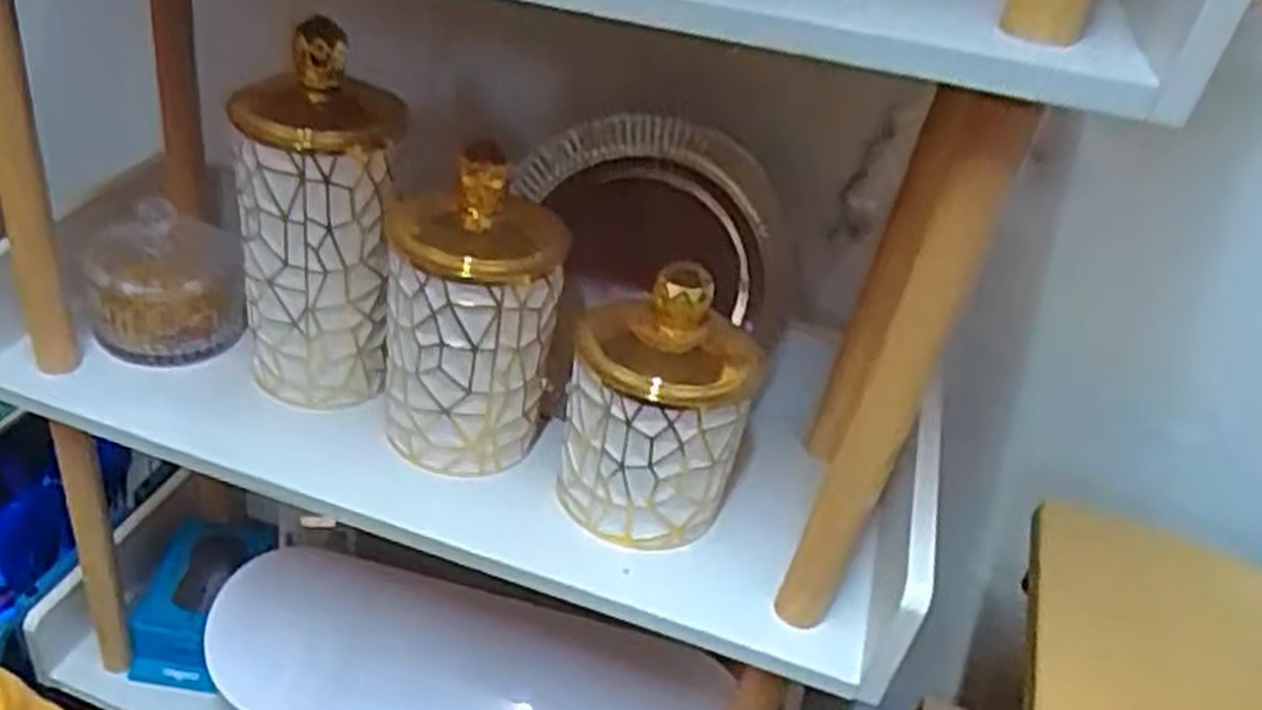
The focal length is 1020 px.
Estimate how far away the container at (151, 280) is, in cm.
72.1
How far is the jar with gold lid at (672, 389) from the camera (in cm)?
58.2
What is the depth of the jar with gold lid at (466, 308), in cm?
61.6
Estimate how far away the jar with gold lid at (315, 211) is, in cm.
64.6
